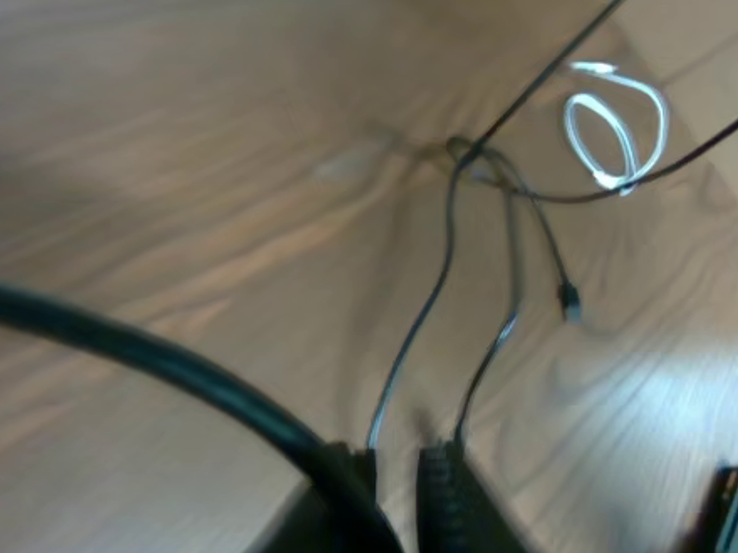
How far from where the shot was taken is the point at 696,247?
61.0 centimetres

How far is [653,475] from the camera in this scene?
17.82 inches

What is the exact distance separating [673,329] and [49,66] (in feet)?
1.859

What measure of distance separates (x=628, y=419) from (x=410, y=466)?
22.7 cm

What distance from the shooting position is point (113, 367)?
29.2 centimetres

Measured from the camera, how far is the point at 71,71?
335mm

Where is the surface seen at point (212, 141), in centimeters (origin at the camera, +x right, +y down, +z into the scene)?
(-10.2, -8.8, 36.2)

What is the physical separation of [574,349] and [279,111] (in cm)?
30.7

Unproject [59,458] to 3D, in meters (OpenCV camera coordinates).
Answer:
(-0.148, 0.087, 0.267)

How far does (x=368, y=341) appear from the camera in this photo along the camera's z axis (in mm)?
367

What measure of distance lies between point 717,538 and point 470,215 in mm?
343

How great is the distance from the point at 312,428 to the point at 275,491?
0.136 feet

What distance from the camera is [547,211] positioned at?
50.2 cm

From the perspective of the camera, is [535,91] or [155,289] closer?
[155,289]

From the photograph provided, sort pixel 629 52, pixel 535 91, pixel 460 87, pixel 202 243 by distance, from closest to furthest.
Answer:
pixel 202 243 < pixel 460 87 < pixel 535 91 < pixel 629 52

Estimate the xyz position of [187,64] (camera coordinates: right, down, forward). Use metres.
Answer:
(-0.122, -0.143, 0.373)

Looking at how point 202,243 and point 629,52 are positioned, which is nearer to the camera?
point 202,243

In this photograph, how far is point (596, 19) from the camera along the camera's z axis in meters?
0.676

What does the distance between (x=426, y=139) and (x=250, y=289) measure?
0.685 feet

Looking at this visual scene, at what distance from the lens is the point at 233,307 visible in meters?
0.332

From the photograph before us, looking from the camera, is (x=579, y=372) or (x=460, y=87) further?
(x=460, y=87)

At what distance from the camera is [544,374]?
0.431 meters

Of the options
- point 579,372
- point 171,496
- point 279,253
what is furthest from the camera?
point 579,372
